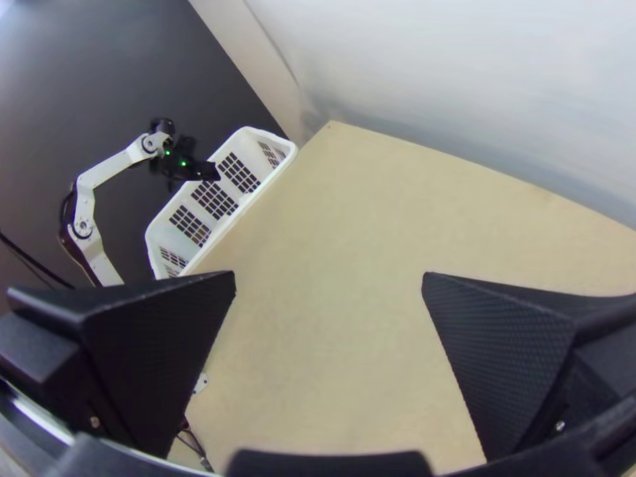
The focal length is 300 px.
[request] Please determine whether the spot at pixel [171, 49] is closer to the camera than the spot at pixel [214, 82].
[reply] yes
[request] does the spot at pixel [263, 341] sit further than 1.3m away from the lens
[reply] no
[request] How far does the spot at pixel [483, 117] lie from the point of view of this shot? (in m) Digits only.
[reply] 0.541
[request] What is the true 3D distance from the spot at pixel [171, 49] to the spot at pixel [177, 173]? (in m) Digits only.
[reply] 0.994
[request] How far into the scene is the spot at pixel [170, 84], counting from the camera? (in m) Digits only.
[reply] 1.245
[request] The spot at pixel [425, 314] is how far from the camera? (in m) Digits only.
[reply] 0.420
